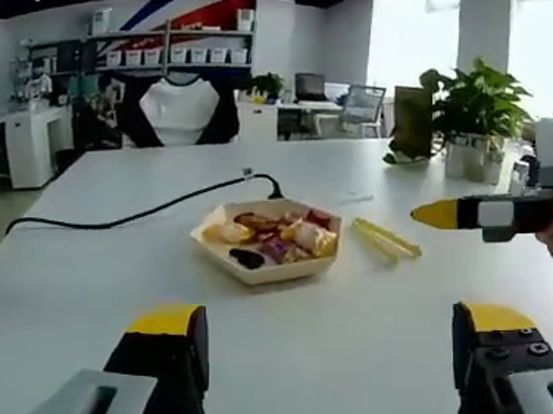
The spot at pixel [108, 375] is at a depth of 67 mm.
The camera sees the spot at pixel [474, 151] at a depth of 719 mm.
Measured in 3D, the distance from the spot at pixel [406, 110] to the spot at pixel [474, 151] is 291 mm.
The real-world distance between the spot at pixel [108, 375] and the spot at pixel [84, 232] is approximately 465 mm.
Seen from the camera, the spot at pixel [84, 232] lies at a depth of 444 mm.
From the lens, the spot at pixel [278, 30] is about 4445 mm away.
